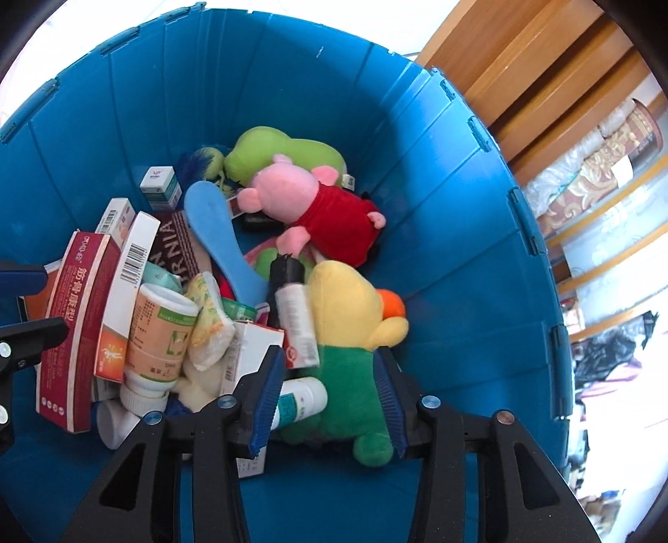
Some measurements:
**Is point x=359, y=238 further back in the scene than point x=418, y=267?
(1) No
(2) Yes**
(2) Yes

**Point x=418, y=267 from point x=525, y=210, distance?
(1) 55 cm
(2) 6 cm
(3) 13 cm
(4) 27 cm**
(3) 13 cm

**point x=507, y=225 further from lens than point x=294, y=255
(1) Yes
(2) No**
(2) No

